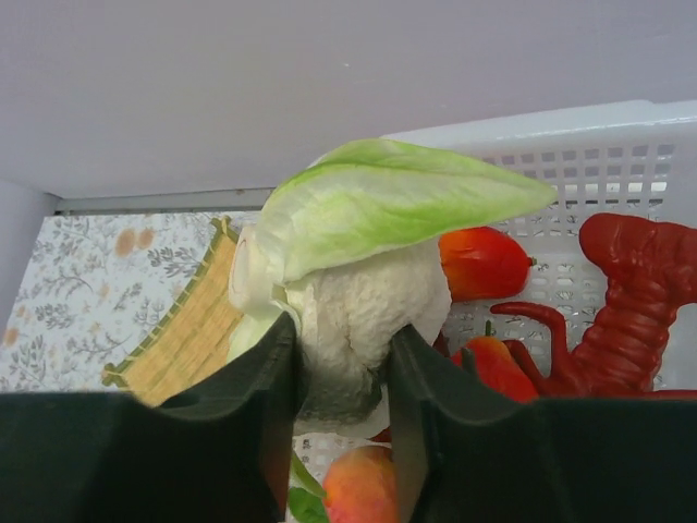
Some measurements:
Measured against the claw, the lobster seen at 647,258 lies right.
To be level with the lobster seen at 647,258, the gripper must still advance 0.065m.
